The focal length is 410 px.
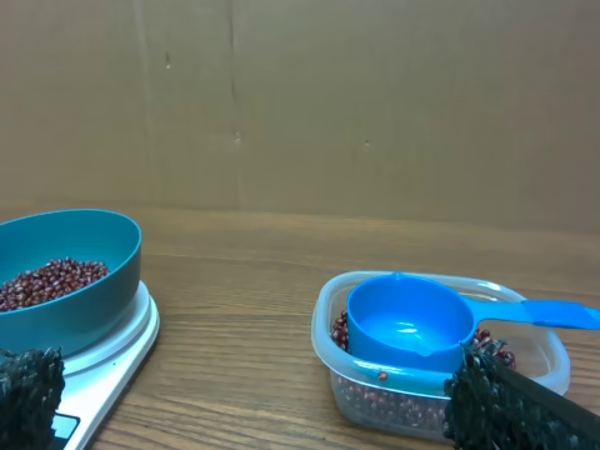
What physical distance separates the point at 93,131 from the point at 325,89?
378 mm

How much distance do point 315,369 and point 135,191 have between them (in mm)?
466

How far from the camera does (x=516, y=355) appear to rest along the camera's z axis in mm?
317

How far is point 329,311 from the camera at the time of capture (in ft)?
1.003

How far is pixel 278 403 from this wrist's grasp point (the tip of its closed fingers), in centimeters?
24.1

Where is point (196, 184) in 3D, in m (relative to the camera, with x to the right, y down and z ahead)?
(-0.168, -0.066, 0.645)

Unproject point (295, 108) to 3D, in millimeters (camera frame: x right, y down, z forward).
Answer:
(-8, -167, 580)

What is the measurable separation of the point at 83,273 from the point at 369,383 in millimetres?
283

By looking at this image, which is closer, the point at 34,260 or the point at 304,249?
the point at 34,260

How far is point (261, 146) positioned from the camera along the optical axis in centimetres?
60.9

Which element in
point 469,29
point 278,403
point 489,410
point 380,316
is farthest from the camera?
point 469,29

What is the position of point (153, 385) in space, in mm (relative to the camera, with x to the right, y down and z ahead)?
(-120, 131, 321)

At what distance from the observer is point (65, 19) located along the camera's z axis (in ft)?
1.845

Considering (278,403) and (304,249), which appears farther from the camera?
(304,249)

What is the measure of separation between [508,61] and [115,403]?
1.889ft

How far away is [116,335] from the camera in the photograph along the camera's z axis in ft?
1.038

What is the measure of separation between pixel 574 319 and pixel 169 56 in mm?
558

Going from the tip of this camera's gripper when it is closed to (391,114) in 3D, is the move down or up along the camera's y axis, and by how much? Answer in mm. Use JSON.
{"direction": "up", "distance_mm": 187}

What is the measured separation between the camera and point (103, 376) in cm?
29.9

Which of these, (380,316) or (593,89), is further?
(593,89)

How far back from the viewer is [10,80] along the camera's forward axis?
609mm

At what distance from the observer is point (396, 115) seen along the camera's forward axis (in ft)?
1.870

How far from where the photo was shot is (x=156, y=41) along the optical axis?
0.563 m

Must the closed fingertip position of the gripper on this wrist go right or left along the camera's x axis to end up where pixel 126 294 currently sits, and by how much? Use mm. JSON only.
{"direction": "left", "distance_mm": 130}

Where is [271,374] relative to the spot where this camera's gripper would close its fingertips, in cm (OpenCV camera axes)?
(-1.5, 9.0, 24.4)

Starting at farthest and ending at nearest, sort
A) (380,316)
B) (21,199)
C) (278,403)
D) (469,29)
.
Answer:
(21,199)
(469,29)
(380,316)
(278,403)

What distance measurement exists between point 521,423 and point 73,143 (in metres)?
0.723
